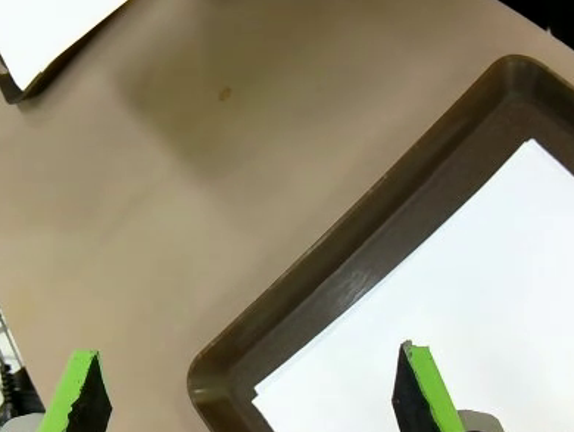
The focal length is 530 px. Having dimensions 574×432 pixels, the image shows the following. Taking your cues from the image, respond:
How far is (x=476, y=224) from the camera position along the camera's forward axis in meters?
0.388

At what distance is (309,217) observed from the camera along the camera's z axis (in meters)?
0.447

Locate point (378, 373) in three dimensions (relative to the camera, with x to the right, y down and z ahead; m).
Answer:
(0.070, 0.117, 0.382)

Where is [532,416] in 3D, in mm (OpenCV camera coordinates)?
(174, 141, 330)

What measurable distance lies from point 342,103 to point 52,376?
0.398m

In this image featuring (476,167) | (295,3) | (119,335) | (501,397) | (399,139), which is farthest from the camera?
(295,3)

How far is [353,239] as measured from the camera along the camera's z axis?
413mm

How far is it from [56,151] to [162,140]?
16.0cm

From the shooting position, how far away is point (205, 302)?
45.9cm

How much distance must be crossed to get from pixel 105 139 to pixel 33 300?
0.199 m

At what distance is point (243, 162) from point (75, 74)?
0.293 meters

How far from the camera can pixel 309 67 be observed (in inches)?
19.32

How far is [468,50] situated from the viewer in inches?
17.14

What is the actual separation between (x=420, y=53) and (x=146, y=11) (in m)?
0.348

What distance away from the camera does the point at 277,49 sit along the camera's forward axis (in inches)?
20.18

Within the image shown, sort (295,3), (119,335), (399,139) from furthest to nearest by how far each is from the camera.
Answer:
1. (295,3)
2. (119,335)
3. (399,139)

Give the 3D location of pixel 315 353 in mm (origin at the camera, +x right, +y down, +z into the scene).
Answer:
(23, 106, 405)

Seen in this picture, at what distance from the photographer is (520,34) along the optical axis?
42.2 centimetres

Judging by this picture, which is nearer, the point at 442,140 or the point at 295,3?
the point at 442,140

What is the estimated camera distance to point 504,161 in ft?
1.289

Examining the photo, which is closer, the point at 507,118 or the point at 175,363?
the point at 507,118

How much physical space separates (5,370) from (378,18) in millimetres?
693

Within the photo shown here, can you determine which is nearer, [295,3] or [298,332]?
[298,332]
